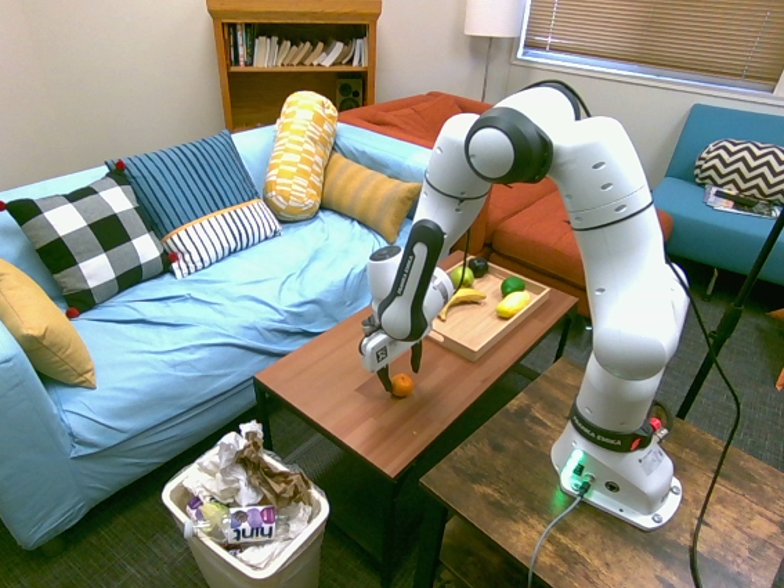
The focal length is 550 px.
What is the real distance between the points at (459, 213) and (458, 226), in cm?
2.1
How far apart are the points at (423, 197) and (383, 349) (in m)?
0.377
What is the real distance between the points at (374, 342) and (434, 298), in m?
0.187
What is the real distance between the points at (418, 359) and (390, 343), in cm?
12.4
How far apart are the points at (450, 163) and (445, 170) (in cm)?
1.4
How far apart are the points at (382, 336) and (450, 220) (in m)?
0.345
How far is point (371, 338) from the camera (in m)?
1.166
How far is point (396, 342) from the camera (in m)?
1.204
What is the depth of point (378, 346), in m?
1.167
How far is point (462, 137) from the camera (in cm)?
84.2
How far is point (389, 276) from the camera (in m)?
1.090
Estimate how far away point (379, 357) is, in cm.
118.3
